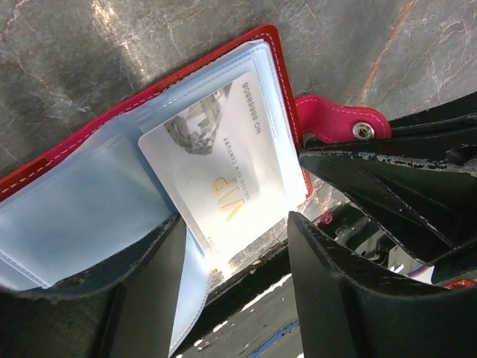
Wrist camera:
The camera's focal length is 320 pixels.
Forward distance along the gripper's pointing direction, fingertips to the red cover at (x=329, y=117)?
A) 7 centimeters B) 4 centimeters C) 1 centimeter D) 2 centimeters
B) 4 centimeters

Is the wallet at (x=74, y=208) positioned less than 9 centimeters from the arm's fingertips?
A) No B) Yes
B) Yes

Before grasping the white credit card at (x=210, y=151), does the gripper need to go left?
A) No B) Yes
B) Yes

